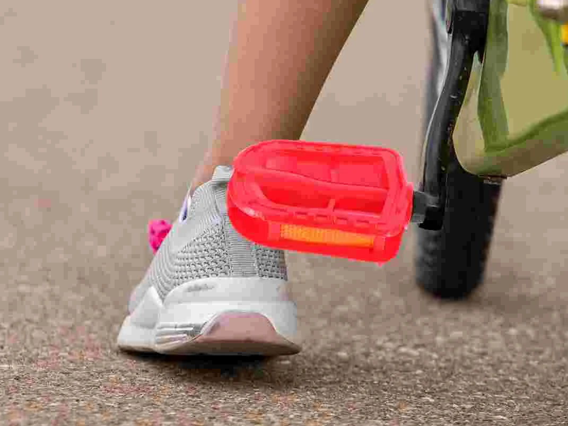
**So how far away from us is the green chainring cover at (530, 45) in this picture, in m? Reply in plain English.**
The distance between the lens and the green chainring cover at (530, 45) is 0.930 m.

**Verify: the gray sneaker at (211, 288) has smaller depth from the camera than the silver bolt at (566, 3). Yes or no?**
no

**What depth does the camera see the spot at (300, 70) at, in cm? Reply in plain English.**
The camera sees the spot at (300, 70) at a depth of 104.1 cm.

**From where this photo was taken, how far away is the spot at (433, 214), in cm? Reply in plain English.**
In camera coordinates, the spot at (433, 214) has a depth of 99.7 cm.

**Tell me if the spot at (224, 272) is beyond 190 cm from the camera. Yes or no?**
no

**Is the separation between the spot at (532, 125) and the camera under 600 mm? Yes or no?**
no

